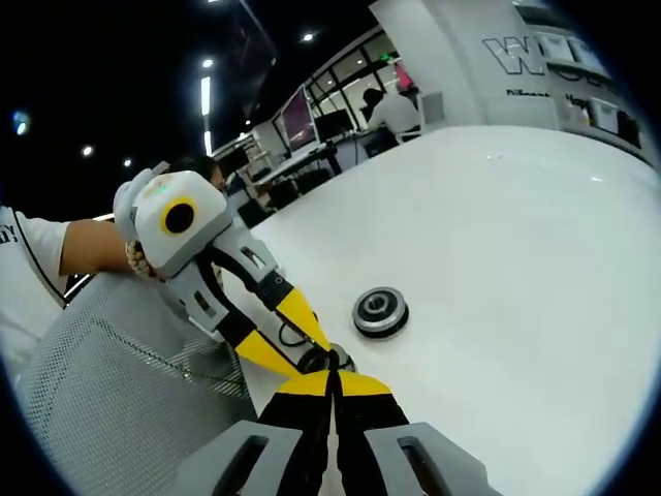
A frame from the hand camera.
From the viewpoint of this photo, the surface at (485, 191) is 0.256 metres away.
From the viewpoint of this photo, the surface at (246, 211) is 3.156 metres away.
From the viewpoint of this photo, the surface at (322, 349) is 0.140 metres away.
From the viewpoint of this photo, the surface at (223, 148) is 4.027 metres away.
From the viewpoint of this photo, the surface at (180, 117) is 2.239 metres away.
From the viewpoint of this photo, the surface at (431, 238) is 0.230 metres away.
